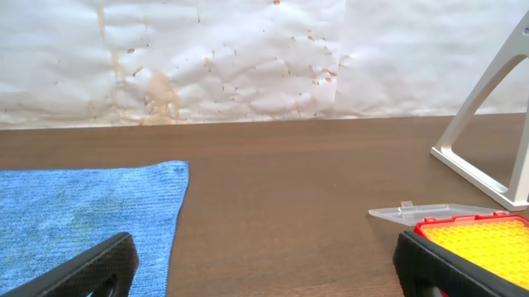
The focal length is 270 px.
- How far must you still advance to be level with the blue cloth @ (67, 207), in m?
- about 0.193 m
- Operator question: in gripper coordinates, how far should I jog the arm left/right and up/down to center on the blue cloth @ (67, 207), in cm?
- 26.7 cm left / 15.2 cm down
